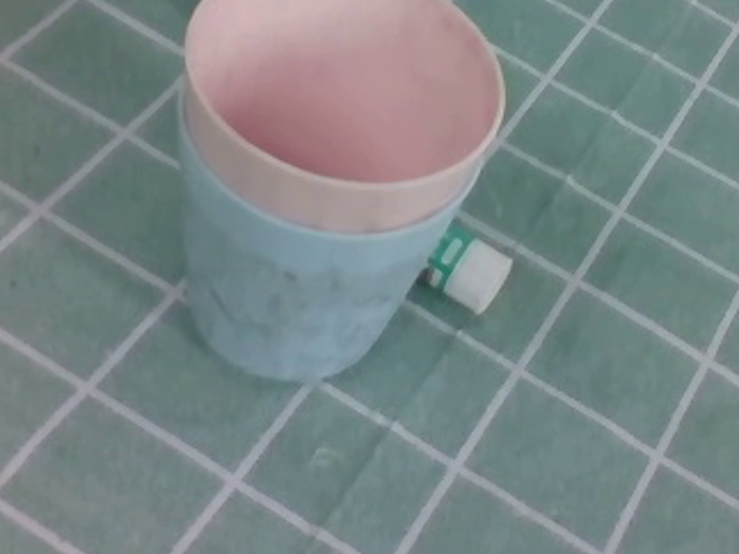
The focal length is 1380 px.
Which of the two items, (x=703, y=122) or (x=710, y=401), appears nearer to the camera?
(x=710, y=401)

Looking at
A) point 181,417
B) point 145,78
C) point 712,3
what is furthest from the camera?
point 712,3

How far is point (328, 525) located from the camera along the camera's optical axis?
1.262ft

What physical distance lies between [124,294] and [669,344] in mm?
173

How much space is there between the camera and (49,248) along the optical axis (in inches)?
16.45

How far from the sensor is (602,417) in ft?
1.388

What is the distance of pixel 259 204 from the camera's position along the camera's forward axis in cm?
33.3

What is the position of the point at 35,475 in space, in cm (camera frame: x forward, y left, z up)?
(37.7, 8.8, -5.2)

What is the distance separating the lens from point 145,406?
39.5 cm

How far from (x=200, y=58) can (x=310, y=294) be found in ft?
0.219

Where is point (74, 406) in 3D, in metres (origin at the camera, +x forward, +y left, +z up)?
(0.390, 0.081, -0.035)

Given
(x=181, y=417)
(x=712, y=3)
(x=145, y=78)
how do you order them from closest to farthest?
1. (x=181, y=417)
2. (x=145, y=78)
3. (x=712, y=3)

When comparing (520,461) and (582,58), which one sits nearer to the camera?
(520,461)

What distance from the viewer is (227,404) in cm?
40.1

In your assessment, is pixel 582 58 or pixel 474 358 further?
pixel 582 58

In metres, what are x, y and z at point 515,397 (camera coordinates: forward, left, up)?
(0.421, -0.044, -0.037)

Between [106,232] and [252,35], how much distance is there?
0.093 metres

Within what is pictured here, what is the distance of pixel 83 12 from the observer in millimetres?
478

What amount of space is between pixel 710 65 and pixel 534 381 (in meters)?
0.178

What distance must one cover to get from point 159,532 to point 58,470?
0.032 meters

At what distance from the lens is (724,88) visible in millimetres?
527

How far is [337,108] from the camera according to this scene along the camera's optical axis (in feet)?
1.291

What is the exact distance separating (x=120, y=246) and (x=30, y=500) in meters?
0.086
